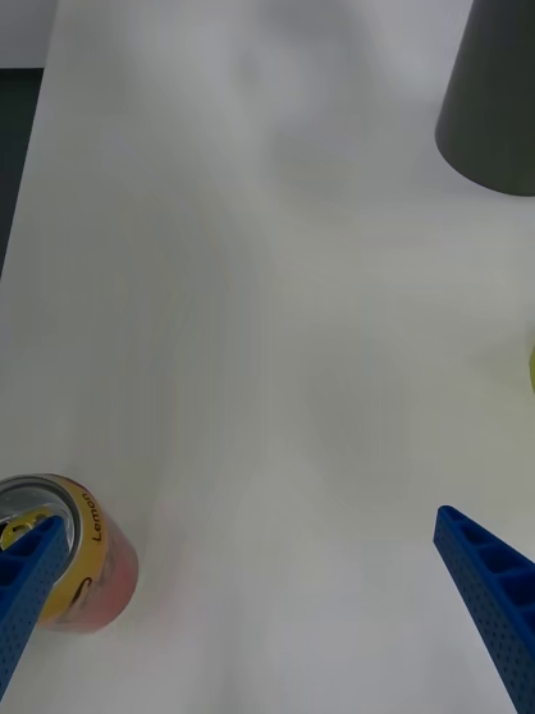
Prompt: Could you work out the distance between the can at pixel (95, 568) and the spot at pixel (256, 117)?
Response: My estimate is 518 millimeters.

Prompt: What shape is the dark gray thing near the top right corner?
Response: Rounded, like a cylinder or tapered cup

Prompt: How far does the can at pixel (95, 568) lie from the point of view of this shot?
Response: Maybe 222 millimeters.

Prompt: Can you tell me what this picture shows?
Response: A pale tabletop seen from above holds a yellow and pink drink can, a dark gray rounded object and a sliver of something yellow-green, with blue gripper fingers at the lower edges.

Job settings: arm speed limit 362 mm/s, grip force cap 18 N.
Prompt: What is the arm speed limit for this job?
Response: The arm speed limit is 362 mm/s.

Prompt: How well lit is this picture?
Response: The lighting is rather dim and soft, with faint shadows and glare on the pale surface.

